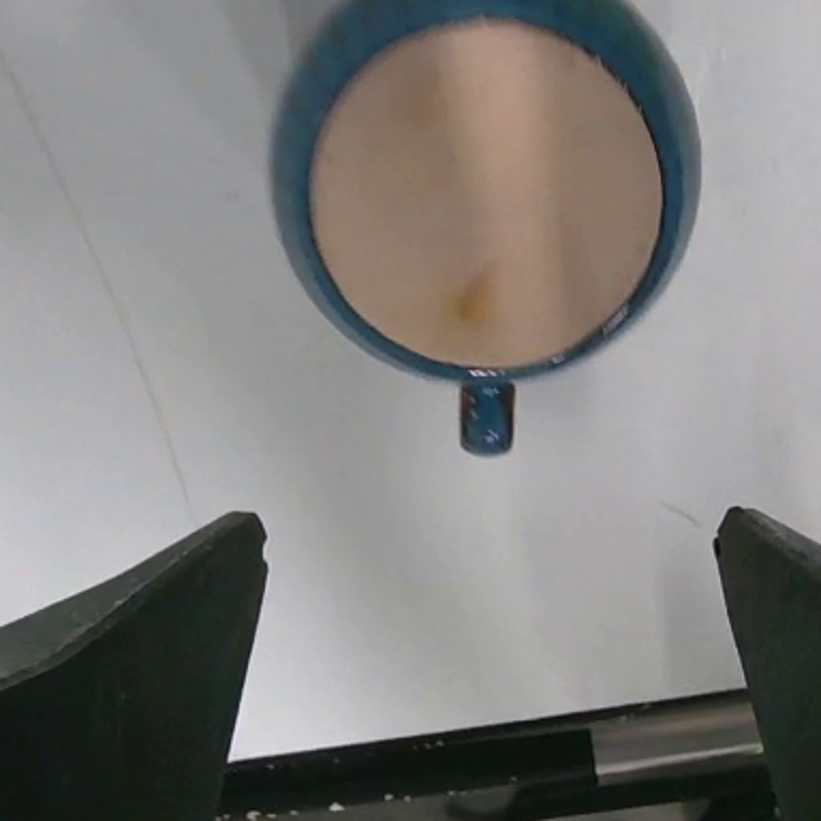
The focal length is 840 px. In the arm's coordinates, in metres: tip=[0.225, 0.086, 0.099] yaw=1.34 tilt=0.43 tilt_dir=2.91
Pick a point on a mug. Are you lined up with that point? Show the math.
Mug: pixel (484, 167)
Where the gripper would land: (492, 429)
Offset right in the picture ~ -0.001 m
Offset up in the picture ~ 0.059 m
Picture right, in the arm's axes = (cos(yaw), sin(yaw)) = (cos(1.34), sin(1.34)) = (0.229, 0.973)
Picture up, in the arm's axes = (-sin(yaw), cos(yaw)) = (-0.973, 0.229)
Move = offset right * picture right + offset up * picture up = -0.001 * (0.229, 0.973) + 0.059 * (-0.973, 0.229) = (-0.058, 0.013) m
Goal = tip + move = (0.225, 0.086) + (-0.058, 0.013) = (0.167, 0.099) m
Distance to move = sqrt((-0.058)**2 + 0.013**2) = 0.059 m
Lined up (within 0.02 m)? 0.059 >= 0.02, so no
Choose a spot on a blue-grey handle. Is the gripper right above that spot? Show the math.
Blue-grey handle: pixel (484, 403)
Where the gripper would land: (492, 429)
Offset right in the picture ~ -0.002 m
Offset up in the picture ~ 0.007 m
Picture right, in the arm's axes = (cos(yaw), sin(yaw)) = (cos(1.34), sin(1.34)) = (0.229, 0.973)
Picture up, in the arm's axes = (-sin(yaw), cos(yaw)) = (-0.973, 0.229)
Move = offset right * picture right + offset up * picture up = -0.002 * (0.229, 0.973) + 0.007 * (-0.973, 0.229) = (-0.007, 0.000) m
Goal = tip + move = (0.225, 0.086) + (-0.007, 0.000) = (0.218, 0.086) m
Distance to move = sqrt((-0.007)**2 + 0.000**2) = 0.007 m
Lined up (within 0.02 m)? 0.007 < 0.02, so yes
